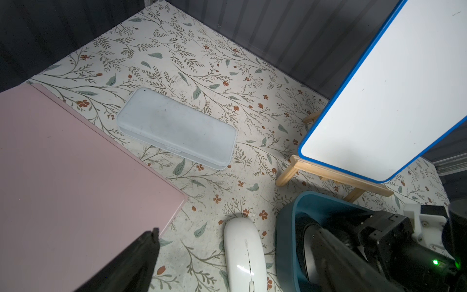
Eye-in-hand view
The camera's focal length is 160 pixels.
gripper to the white mouse seen at (245, 260): go left or go right? Right.
I need to center on the easel seen at (326, 173). Shift left or right? Right.
Compared with the jaws, is the pink rectangular board seen at (83, 197) on the left or the right? Left.
What's the along-axis gap between the gripper tips and the pink rectangular board seen at (83, 197) (inches)? About 4.3 inches.
Teleop question: on the wrist feed, do I drive up or down to aim at the white mouse seen at (245, 260)? Down.
would 5 inches of forward travel leave the gripper short of the white mouse seen at (245, 260)
Write 1 for yes and 0 for no. 0
